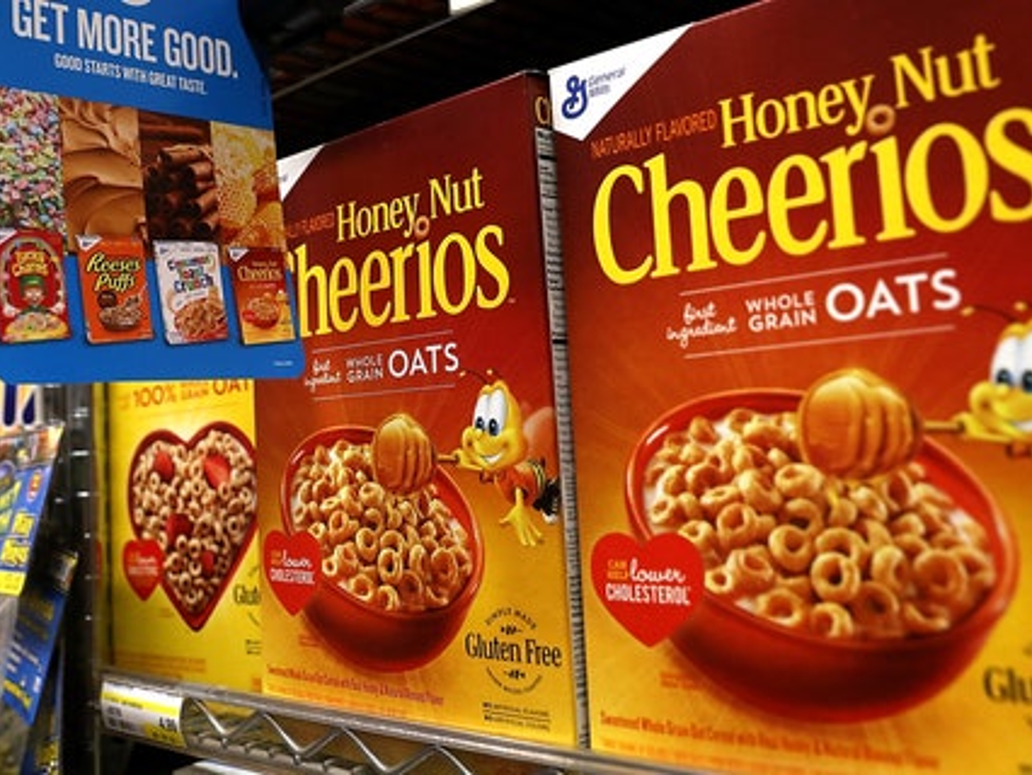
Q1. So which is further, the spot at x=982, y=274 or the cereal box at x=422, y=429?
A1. My answer is the cereal box at x=422, y=429.

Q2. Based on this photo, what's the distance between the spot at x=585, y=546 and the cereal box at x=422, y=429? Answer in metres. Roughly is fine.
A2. 0.11 m or so.

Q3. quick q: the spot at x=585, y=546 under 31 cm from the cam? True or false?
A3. false

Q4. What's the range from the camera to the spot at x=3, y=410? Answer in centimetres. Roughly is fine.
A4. Its depth is about 93 cm.

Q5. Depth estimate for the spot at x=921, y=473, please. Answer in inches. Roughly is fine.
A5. About 20 in.

